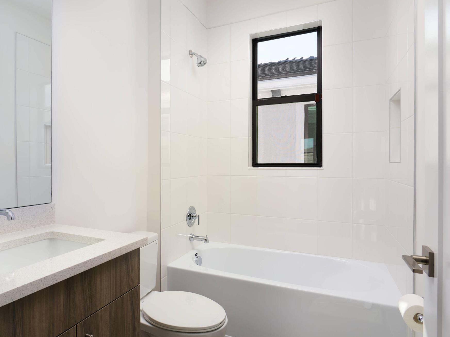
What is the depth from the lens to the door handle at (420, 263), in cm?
74.0
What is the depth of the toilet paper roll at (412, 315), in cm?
112.5
